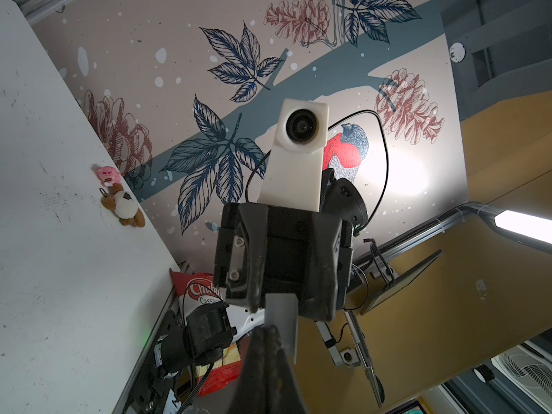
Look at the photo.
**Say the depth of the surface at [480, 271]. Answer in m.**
around 0.968 m

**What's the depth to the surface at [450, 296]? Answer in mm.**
around 979 mm

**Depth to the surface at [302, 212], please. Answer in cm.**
around 16.8 cm

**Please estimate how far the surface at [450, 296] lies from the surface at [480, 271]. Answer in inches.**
around 5.7 in

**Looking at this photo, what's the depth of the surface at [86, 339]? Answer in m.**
around 0.320 m

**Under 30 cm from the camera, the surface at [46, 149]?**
no

